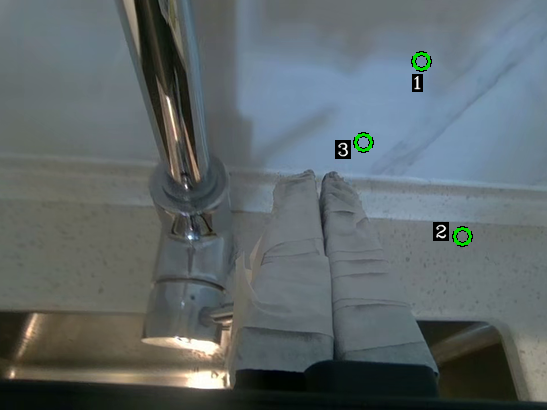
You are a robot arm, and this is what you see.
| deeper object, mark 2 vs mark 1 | Mark 2. |
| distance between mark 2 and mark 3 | 0.151 m. |
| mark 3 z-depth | 0.278 m. |
